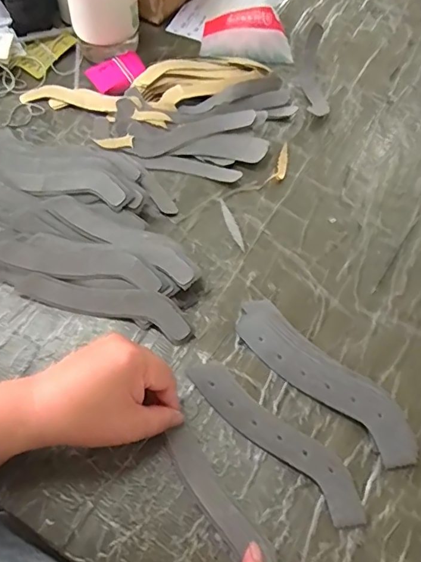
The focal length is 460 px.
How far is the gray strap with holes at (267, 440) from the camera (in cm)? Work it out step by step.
Opposite edges: (203, 363), (365, 520)
Real span: about 18.6 cm
Span in pixels = sqrt((365 - 203)^2 + (520 - 363)^2) = 226 px
Distance from the camera = focal length * real span / span in pixels = 460 * 18.6 / 226 = 37.9 cm
